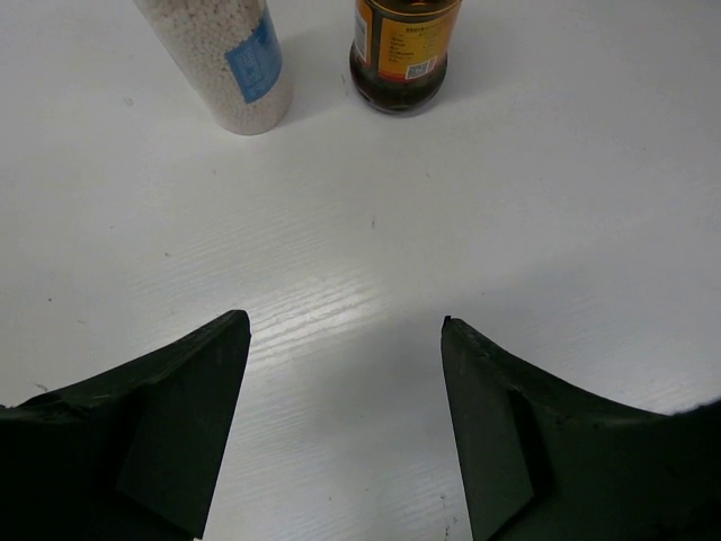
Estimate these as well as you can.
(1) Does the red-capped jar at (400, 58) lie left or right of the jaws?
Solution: Hmm, right.
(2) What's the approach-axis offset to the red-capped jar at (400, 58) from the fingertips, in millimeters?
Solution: The red-capped jar at (400, 58): 170 mm.
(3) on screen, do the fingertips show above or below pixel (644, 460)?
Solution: The fingertips appear above pixel (644, 460) in the picture.
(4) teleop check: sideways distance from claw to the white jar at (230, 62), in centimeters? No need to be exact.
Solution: That's 6 cm to the left.
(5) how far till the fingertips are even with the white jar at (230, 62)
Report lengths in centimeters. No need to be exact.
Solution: Around 15 cm forward.
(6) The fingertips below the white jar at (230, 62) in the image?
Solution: Yes.
